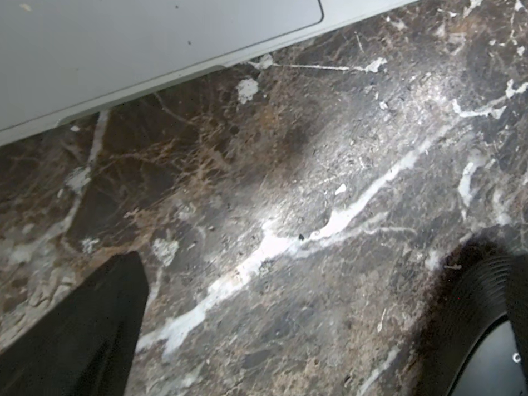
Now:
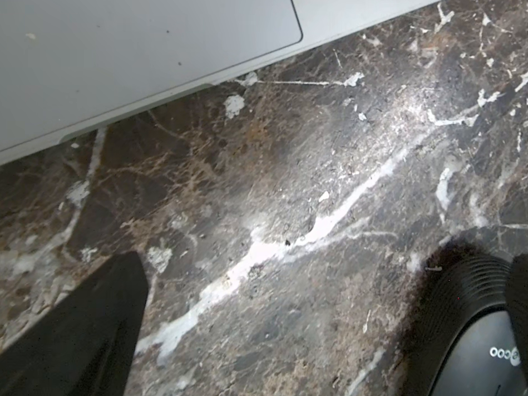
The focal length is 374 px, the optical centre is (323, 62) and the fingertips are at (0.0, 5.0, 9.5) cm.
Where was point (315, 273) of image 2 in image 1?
[329, 269]
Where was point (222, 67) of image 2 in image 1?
[235, 47]
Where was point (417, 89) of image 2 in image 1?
[442, 77]
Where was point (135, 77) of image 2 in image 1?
[140, 57]
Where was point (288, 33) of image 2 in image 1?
[307, 13]
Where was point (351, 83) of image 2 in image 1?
[373, 69]
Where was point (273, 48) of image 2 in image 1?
[291, 29]
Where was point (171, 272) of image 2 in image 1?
[178, 266]
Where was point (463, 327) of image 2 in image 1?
[487, 329]
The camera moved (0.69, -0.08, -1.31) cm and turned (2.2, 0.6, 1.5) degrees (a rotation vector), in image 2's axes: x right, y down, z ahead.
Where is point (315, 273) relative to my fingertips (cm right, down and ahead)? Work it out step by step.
Match in image 1: (329, 269)
Lens distortion: small
With the camera's turn undone = (329, 269) rotated by (-2.2, -0.6, -1.5) degrees = (331, 288)
Shift in x = 331 - 315 = 16 px
Pixels from centre = 331 - 323 = 8 px
Depth = (focal length × move right - pixels from centre × move ahead) / shift = (374 × 0.69 - 8 × (-1.31)) / 16 = (258.06 - (-10.48)) / 16 = 268.54 / 16 = 16.8 cm
Right of the camera ≈ -0.3 cm
Down from the camera ≈ 8.9 cm
Offset = (right, down, depth) - fingertips = (-0.3, 8.9, 16.8) - (0.0, 5.0, 9.5) = (-0.3, 3.9, 7.3) cm
Would closing now pinch that exact spot? no
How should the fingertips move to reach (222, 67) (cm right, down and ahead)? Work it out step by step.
Match in image 1: (235, 47)
Lens distortion: small
With the camera's turn undone = (235, 47) rotated by (-2.2, -0.6, -1.5) degrees = (231, 64)
Shift in x = 231 - 222 = 9 px, too small to triangulate
Depth by eye ≈ 14.8 cm
Right of the camera = (x - centre x) × depth / focal length = (222 - 323) × 14.8 / 374 = -4.0 cm
Down from the camera = (y - centre y) × depth / focal length = (67 - 62) × 14.8 / 374 = 0.2 cm
Offset = (right, down, depth) - fingertips = (-4.0, 0.2, 14.8) - (0.0, 5.0, 9.5) = (-4.0, -4.8, 5.3) cm
Would closing now pinch that exact spot? no
